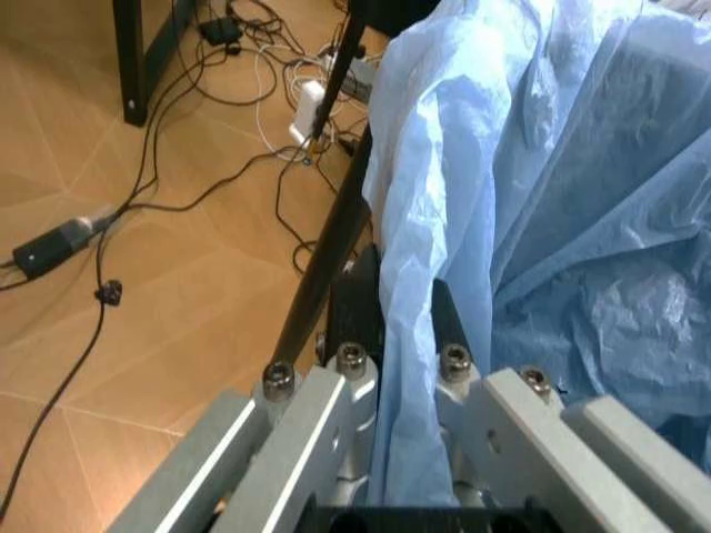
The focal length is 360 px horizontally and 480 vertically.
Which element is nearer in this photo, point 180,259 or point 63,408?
point 63,408

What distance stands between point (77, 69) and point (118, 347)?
762 mm

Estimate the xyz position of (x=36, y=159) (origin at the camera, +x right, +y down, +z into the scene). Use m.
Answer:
(-0.828, -0.212, 0.918)

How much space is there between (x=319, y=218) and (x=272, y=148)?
26.9 centimetres

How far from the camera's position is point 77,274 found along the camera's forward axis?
0.821 m

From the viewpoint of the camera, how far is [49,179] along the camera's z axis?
90.5 centimetres

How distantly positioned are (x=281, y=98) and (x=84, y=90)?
633 mm

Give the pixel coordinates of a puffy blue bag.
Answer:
(556, 167)

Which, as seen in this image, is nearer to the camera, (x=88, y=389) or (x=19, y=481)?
(x=19, y=481)

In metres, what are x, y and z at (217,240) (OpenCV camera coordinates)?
(-0.386, -0.059, 0.998)

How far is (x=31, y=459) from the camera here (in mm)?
645

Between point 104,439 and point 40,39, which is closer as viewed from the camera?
point 104,439

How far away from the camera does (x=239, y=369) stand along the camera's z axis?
85.7 centimetres

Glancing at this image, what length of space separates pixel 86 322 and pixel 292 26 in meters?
1.369

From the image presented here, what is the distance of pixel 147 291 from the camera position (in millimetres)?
862

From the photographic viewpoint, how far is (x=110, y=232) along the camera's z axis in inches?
35.29

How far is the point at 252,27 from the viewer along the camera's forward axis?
1.563 metres

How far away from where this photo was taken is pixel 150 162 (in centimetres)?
103.9
